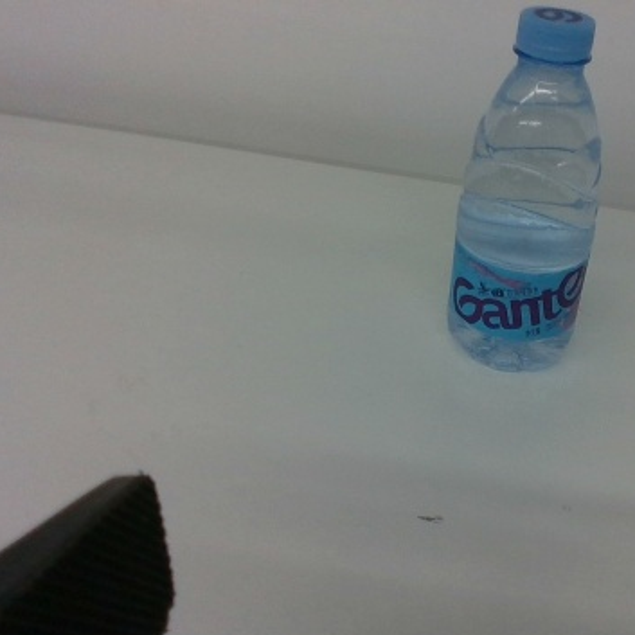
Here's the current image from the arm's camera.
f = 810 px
Should the end effector go left or right so it's aligned with the blue cap at (554,29)?
[a] right
[b] left
a
For alignment with the bottle at (527,207), how should the TCP move sideways and vertically in the tool frame?
[a] 2.5 cm to the right, then 0.1 cm up
[b] 2.5 cm to the left, then 0.1 cm up
a
In the approach direction, what's the distance between the fingertips and the blue cap at (554,29)?
[a] 12.9 cm
[b] 22.2 cm
[c] 7.5 cm
[d] 38.1 cm
b
